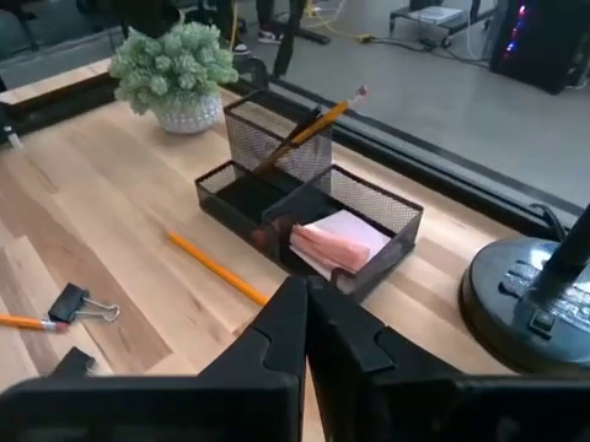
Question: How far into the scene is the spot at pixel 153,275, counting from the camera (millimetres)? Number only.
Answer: 366

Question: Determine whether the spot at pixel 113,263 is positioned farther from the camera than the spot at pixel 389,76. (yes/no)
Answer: No.

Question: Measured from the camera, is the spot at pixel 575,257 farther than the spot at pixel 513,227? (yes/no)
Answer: No.

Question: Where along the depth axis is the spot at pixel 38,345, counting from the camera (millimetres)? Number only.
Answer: 313

